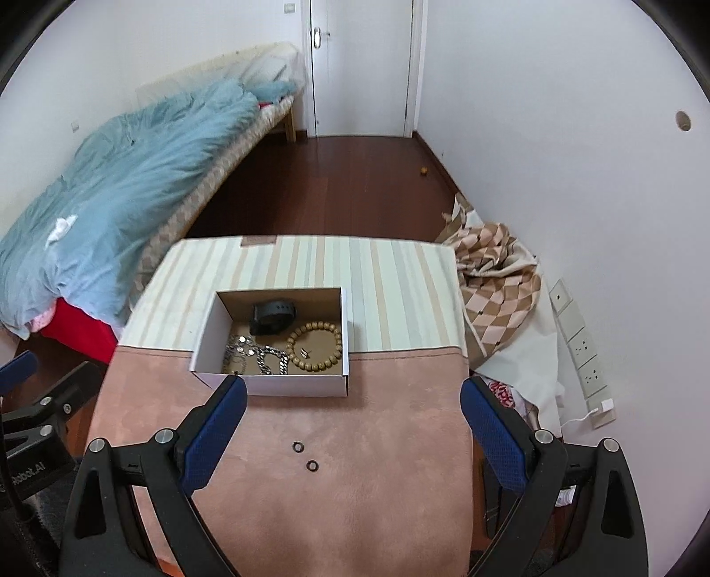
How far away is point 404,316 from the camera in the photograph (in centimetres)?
40.0

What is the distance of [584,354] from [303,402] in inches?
28.02

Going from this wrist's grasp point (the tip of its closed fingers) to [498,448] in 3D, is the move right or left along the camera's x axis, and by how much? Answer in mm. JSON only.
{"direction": "right", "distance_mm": 47}

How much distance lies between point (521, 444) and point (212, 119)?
1.205 m

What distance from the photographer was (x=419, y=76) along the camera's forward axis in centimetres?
162.3

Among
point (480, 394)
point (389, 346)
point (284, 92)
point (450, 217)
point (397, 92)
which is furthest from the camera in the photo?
point (397, 92)

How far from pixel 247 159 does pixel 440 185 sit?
146.5 centimetres

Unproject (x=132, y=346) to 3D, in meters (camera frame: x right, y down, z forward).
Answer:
(-0.379, 0.077, 0.353)

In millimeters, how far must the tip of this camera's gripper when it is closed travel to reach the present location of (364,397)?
212

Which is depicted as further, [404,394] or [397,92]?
[397,92]

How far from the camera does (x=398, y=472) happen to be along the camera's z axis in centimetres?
26.7

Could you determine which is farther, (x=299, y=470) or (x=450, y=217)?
(x=450, y=217)

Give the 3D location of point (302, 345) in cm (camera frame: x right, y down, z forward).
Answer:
(-6.9, 5.9, 36.6)

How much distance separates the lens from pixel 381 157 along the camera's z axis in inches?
70.77

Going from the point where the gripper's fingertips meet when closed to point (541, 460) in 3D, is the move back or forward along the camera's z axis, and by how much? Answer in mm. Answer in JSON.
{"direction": "back", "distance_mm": 75}

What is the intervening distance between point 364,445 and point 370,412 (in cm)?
4.1

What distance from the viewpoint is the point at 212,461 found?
0.071 m

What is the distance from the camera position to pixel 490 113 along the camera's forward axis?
0.879 meters

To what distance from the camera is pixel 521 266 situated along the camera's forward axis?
2.234 feet

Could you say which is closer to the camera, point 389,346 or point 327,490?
point 327,490

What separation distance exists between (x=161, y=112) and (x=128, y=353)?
1.801m

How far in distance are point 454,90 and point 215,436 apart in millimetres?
1785

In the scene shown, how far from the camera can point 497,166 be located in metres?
0.931

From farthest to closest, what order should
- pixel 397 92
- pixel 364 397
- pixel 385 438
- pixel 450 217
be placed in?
pixel 397 92 > pixel 450 217 > pixel 364 397 > pixel 385 438

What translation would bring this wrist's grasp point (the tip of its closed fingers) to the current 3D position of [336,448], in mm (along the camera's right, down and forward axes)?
(-21, 133, 155)

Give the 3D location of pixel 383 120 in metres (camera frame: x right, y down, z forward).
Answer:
(0.262, -1.577, 1.996)

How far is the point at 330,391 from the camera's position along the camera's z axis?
307 mm
